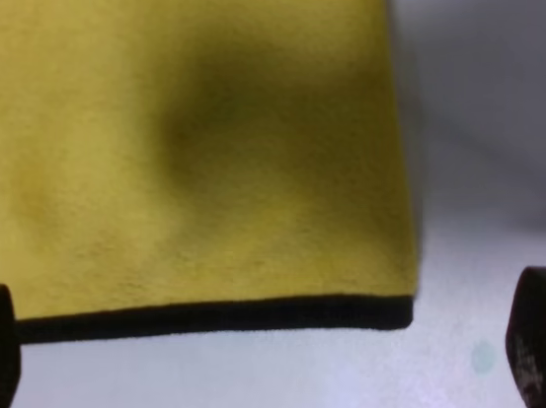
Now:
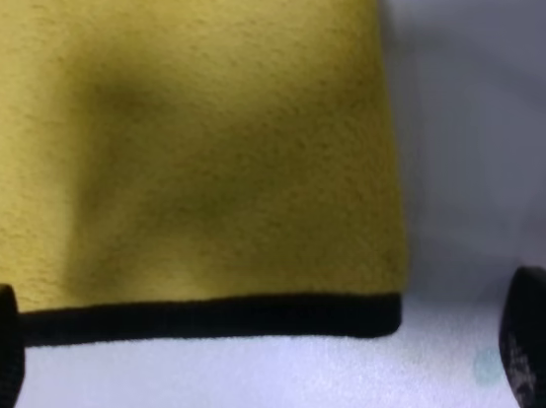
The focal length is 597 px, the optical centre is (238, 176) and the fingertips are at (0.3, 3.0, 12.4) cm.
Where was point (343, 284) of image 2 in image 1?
[367, 288]
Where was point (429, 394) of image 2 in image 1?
[437, 380]
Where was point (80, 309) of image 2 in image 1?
[158, 308]
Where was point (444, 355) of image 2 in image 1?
[448, 348]
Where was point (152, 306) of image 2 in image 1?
[217, 304]
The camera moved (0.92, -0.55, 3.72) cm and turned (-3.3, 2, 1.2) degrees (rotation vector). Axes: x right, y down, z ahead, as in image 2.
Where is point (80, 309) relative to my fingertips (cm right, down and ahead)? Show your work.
Match in image 1: (158, 308)
Lens distortion: small
Without the rotation = (158, 308) rotated by (3.3, -2, -1.2) degrees = (140, 275)
Shift in x = 140 − 80 = 60 px
Pixels from centre = 140 − 238 = -98 px
Depth = (focal length × move right − pixels from centre × move ahead) / shift = (597 × 0.92 − (-98) × 3.72) / 60 = (549.24 − (-364.56)) / 60 = 913.8 / 60 = 15.2 cm
Right of the camera = (x − centre x) × depth / focal length = (80 − 238) × 15.2 / 597 = -4.0 cm
Down from the camera = (y − centre y) × depth / focal length = (309 − 176) × 15.2 / 597 = 3.4 cm
From the fingertips = (right, down, depth) − fingertips = (-4.0, 3.4, 15.2) − (0.3, 3.0, 12.4) = (-4.3, 0.4, 2.8) cm
Between the fingers? no
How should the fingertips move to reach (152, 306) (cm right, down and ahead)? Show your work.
Match in image 1: (217, 304)
Lens distortion: small
Without the rotation = (217, 304) rotated by (3.3, -2, -1.2) degrees = (199, 269)
Shift in x = 199 − 152 = 47 px
Pixels from centre = 199 − 238 = -39 px
Depth = (focal length × move right − pixels from centre × move ahead) / shift = (597 × 0.92 − (-39) × 3.72) / 47 = (549.24 − (-145.08)) / 47 = 694.32 / 47 = 14.8 cm
Right of the camera = (x − centre x) × depth / focal length = (152 − 238) × 14.8 / 597 = -2.1 cm
Down from the camera = (y − centre y) × depth / focal length = (306 − 176) × 14.8 / 597 = 3.2 cm
From the fingertips = (right, down, depth) − fingertips = (-2.1, 3.2, 14.8) − (0.3, 3.0, 12.4) = (-2.4, 0.2, 2.4) cm
Between the fingers? no
